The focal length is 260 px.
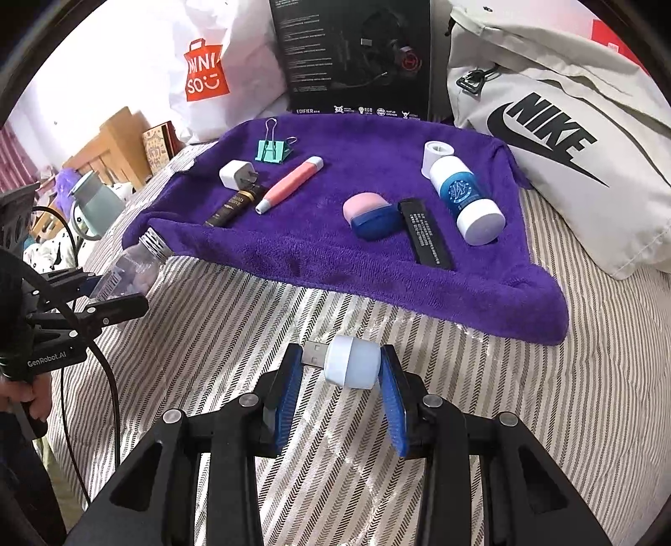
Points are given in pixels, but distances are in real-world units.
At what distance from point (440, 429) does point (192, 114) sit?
477mm

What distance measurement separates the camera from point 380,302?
0.544ft

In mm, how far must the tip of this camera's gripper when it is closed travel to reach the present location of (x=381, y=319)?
42

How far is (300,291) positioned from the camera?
0.178 meters

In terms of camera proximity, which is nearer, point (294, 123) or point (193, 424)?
point (193, 424)

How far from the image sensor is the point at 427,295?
0.456 feet

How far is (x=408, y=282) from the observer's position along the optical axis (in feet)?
0.446

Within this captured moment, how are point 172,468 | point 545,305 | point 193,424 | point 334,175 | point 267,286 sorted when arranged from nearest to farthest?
point 172,468 → point 193,424 → point 545,305 → point 267,286 → point 334,175

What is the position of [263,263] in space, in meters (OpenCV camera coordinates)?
(-0.053, -0.015, 0.169)

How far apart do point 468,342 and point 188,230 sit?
0.221 metres

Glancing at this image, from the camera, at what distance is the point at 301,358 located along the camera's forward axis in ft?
0.367

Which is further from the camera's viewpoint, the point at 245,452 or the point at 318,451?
the point at 318,451

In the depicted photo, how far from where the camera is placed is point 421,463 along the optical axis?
11.0 cm

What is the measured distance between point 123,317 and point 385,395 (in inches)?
7.07

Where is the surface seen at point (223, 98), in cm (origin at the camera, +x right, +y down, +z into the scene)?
(-17.0, -27.0, 27.0)

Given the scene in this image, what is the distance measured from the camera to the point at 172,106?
0.307m

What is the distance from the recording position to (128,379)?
15.0cm

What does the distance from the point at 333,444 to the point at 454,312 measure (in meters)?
0.103

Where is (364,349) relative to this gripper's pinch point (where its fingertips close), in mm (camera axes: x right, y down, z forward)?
(9, -10, -22)

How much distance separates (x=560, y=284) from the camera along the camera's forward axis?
0.154 metres

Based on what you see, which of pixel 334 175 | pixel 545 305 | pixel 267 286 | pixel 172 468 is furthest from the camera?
pixel 334 175

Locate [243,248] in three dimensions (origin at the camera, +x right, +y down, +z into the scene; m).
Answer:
(-0.066, -0.025, 0.163)

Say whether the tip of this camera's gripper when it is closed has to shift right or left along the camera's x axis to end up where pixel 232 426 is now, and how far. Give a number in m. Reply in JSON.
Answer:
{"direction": "left", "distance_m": 0.033}

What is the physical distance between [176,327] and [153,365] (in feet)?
0.125

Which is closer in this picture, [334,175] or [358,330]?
[358,330]

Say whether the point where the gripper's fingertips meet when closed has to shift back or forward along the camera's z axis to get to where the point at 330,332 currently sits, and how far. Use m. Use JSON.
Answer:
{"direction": "forward", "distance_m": 0.030}

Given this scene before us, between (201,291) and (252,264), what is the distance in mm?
57
